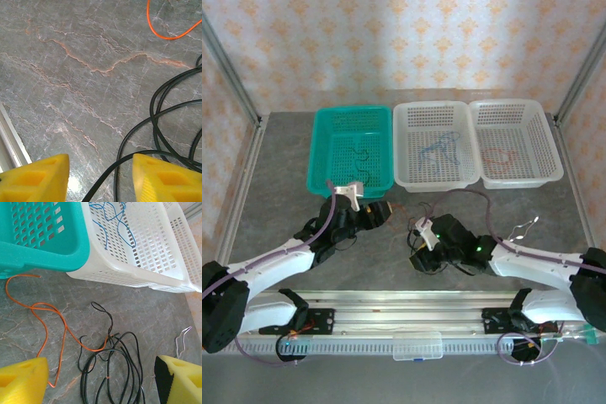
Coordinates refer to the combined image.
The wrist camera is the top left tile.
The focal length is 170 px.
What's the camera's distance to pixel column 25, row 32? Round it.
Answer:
23 cm
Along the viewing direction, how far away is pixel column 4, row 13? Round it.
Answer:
26 cm
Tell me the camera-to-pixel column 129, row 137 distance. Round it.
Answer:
15 cm
